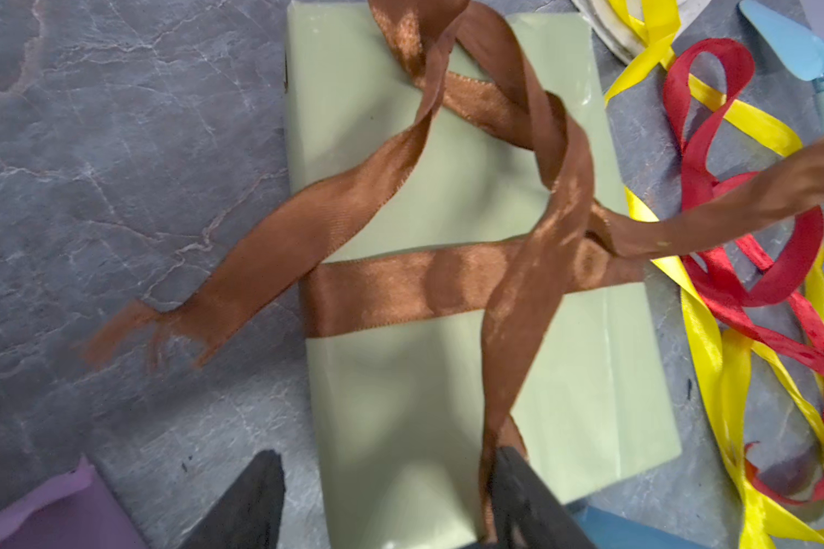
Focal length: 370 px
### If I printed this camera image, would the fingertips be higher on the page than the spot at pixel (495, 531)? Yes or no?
Yes.

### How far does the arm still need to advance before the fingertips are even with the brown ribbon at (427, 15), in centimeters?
Around 8.7 cm forward.

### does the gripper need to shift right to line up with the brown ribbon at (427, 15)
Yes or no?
yes

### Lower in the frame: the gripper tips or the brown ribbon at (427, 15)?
In the frame, the gripper tips appear lower than the brown ribbon at (427, 15).

